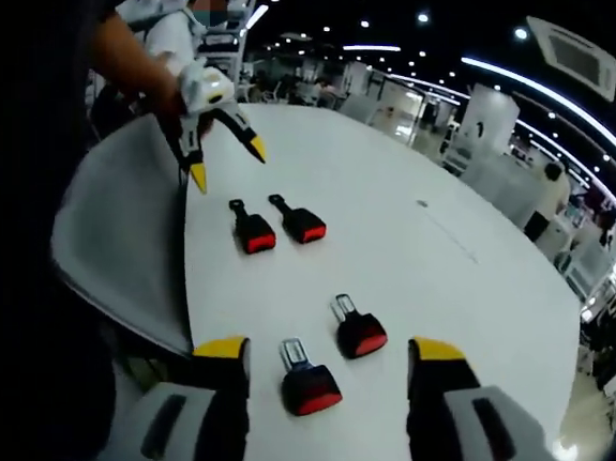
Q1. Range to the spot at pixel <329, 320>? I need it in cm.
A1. 27.0 centimeters.

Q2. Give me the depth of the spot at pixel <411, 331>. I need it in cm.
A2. 27.1 centimeters.

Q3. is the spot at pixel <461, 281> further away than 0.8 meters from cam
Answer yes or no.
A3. No.

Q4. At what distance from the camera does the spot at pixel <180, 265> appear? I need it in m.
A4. 0.317 meters.

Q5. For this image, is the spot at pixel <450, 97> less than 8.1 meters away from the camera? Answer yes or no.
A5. Yes.

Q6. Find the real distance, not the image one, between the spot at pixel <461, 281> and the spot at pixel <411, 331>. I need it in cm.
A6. 18.9 centimeters.

